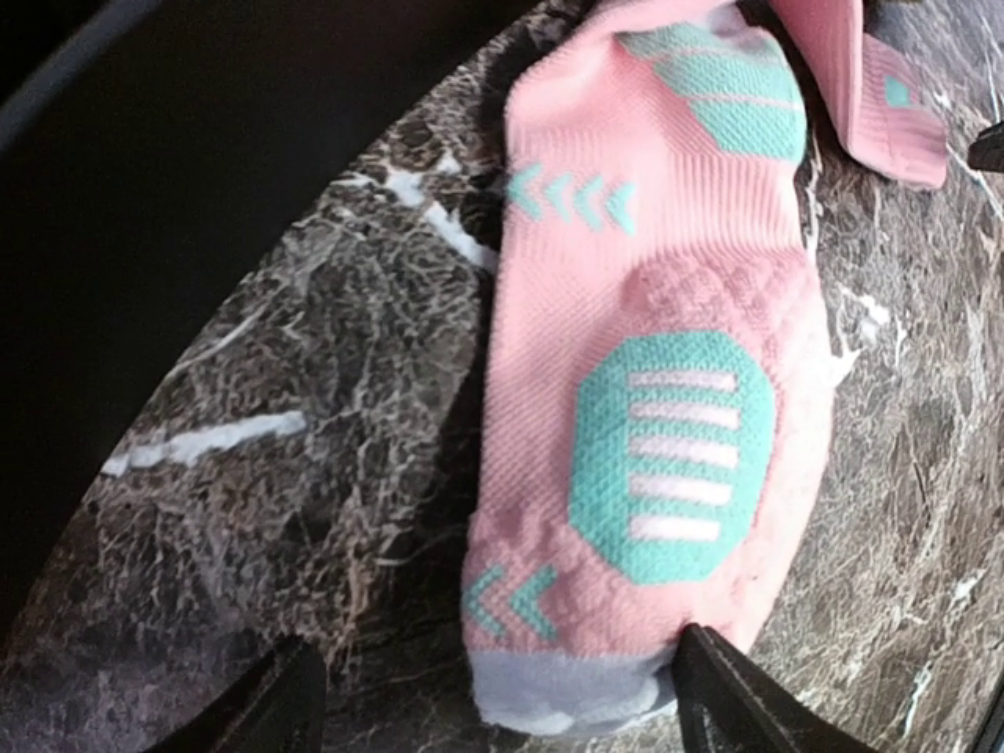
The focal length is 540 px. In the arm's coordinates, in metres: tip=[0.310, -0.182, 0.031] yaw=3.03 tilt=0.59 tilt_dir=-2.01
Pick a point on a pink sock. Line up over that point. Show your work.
Pink sock: at (658, 392)
Where the gripper would land: (501, 663)
Offset right in the image ≈ 0.030 m
Offset up in the image ≈ 0.051 m
Image right, in the arm's axes = (cos(yaw), sin(yaw)) = (cos(3.03), sin(3.03)) = (-0.994, 0.111)
Image up, in the arm's axes = (-sin(yaw), cos(yaw)) = (-0.111, -0.994)
Move = offset right * image right + offset up * image up = 0.030 * (-0.994, 0.111) + 0.051 * (-0.111, -0.994) = (-0.035, -0.047) m
Goal = tip + move = (0.310, -0.182) + (-0.035, -0.047) = (0.275, -0.229) m
Length of the move = sqrt((-0.035)^2 + (-0.047)^2) = 0.059 m
Lined up before the move (within 0.02 m)? 0.059 >= 0.02, so no
